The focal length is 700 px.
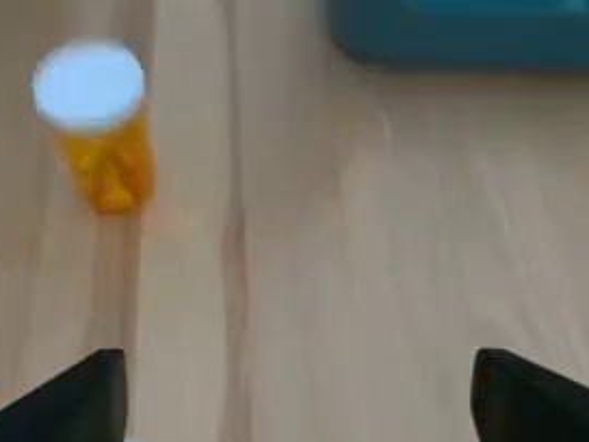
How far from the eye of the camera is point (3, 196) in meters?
0.327

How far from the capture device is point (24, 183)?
13.04 inches

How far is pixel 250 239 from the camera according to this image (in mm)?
318

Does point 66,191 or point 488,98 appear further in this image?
point 488,98

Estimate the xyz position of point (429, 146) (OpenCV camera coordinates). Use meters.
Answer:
(0.065, -0.036, 0.352)

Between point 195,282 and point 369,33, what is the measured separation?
0.506 feet

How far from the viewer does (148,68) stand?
0.378 meters

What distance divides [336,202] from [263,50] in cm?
10.8

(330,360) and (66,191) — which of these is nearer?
(330,360)

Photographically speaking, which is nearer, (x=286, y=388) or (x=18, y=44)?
(x=286, y=388)

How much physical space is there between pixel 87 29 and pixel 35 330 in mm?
189

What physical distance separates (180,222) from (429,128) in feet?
0.437

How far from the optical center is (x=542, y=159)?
350 mm

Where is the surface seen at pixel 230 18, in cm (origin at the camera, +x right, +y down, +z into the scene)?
(-3.7, -11.5, 40.3)

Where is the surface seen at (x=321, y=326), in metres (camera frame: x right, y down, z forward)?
(0.011, 0.044, 0.295)

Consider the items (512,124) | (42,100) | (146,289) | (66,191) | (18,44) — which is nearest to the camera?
(42,100)

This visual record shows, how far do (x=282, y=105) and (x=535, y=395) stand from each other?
0.954 feet

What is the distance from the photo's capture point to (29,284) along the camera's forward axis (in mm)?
300

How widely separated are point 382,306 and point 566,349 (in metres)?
0.075

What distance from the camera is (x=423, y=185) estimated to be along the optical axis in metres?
0.338

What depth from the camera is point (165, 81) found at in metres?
0.373

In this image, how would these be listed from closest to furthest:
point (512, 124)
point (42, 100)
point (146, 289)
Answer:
point (42, 100) < point (146, 289) < point (512, 124)

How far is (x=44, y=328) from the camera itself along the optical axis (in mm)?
288
